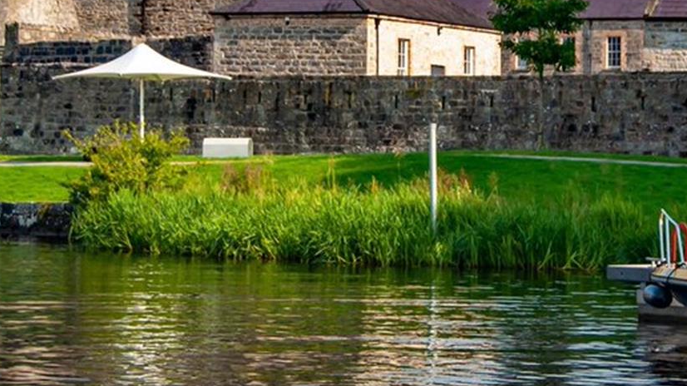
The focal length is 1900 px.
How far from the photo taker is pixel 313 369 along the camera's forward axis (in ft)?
62.1

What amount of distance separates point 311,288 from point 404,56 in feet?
110

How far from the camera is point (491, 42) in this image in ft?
217

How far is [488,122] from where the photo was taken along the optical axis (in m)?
49.9

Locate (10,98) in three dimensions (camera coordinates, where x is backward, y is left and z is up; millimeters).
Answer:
(-60497, 10403, 2968)

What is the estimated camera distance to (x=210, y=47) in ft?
198

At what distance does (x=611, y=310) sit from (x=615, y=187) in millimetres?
13294

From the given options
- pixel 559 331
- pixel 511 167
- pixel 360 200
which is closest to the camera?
pixel 559 331

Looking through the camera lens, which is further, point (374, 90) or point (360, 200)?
point (374, 90)

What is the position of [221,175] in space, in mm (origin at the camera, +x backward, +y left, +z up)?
(-38565, 2440, 346)

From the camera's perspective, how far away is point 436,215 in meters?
32.1

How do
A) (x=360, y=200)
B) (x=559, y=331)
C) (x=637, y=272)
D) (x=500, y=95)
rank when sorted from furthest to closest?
(x=500, y=95) → (x=360, y=200) → (x=637, y=272) → (x=559, y=331)

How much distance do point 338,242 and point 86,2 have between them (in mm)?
40924

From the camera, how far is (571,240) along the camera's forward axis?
30.7 m

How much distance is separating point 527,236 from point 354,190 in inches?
187

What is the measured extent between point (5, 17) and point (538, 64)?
19.0 metres

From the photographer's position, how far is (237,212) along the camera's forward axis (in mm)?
34096

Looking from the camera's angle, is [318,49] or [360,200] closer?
[360,200]

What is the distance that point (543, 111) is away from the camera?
4968 centimetres

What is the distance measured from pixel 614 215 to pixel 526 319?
873cm

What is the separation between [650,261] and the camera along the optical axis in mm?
25453

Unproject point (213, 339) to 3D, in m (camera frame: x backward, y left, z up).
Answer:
(-21.35, 1.44, -1.62)
